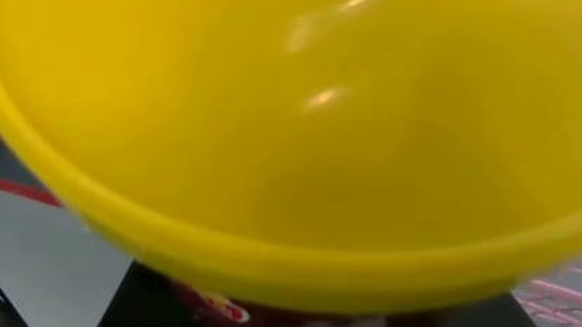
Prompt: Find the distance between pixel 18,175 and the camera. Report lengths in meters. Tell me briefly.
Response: Approximately 1.33 meters.

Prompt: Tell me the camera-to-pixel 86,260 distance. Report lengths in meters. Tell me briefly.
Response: Roughly 1.25 meters from the viewpoint.

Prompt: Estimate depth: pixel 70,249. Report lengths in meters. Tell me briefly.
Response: 1.28 meters, roughly.

